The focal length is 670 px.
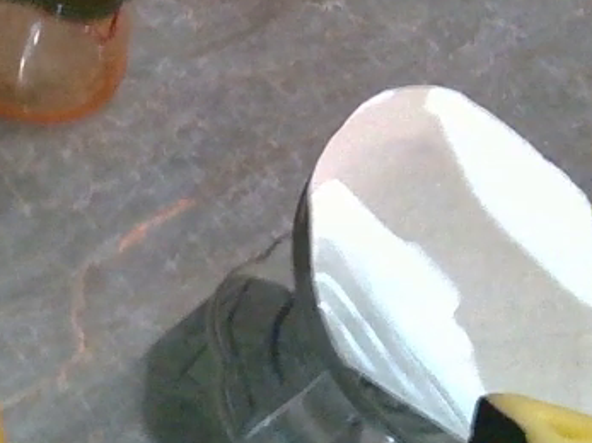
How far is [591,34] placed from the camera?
0.675 m

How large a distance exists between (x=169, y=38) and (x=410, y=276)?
11.81 inches

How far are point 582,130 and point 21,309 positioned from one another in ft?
1.582

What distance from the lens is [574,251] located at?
20.7cm

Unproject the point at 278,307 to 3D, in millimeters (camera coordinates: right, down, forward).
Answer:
(-7, 31, 245)

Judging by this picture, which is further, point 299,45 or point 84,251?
point 299,45

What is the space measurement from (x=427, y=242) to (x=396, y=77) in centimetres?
34.2

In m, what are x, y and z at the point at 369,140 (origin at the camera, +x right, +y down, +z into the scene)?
(0.020, -0.022, 0.186)

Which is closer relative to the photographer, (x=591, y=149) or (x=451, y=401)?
(x=451, y=401)

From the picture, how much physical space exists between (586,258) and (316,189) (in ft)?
0.302

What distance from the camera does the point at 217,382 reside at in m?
0.235

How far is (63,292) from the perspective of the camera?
1.030 ft

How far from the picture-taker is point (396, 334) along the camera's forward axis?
0.165m

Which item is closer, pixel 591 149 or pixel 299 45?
pixel 299 45

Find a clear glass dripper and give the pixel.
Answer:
(347, 363)

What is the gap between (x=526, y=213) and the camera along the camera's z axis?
0.206 metres

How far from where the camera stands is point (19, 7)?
1.195 feet

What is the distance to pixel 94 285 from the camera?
1.060ft
